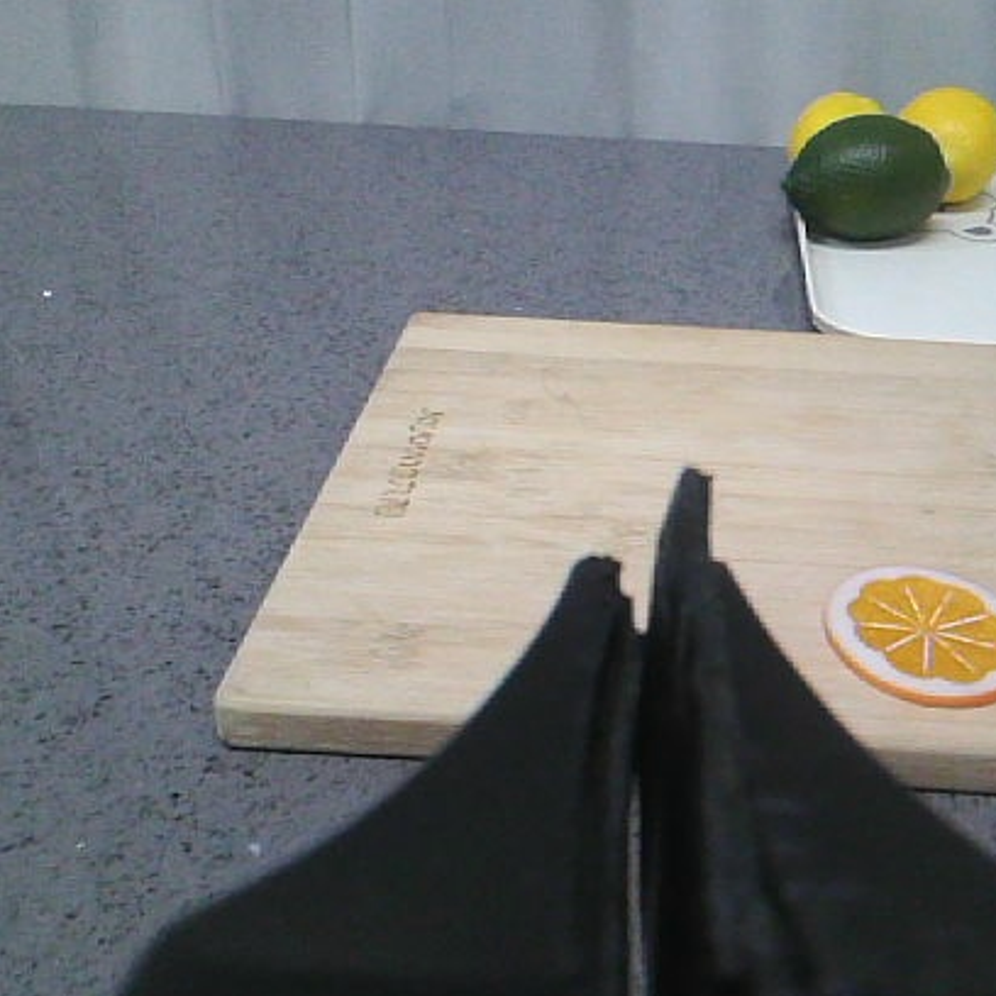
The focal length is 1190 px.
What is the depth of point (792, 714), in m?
0.089
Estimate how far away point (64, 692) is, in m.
0.338
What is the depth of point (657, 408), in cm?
45.9
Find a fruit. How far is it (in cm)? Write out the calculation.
Position in the image: (967, 128)
Edge pixels: (936, 88), (988, 185)
Apparent size = √((988 - 936)² + (185 - 88)²) = 110 px
Actual size ≈ 6.5 cm
Depth = focal length × actual size / apparent size = 1190 × 6.5 / 110 = 70.3 cm
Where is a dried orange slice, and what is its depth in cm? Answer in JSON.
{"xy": [931, 635], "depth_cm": 34.4}
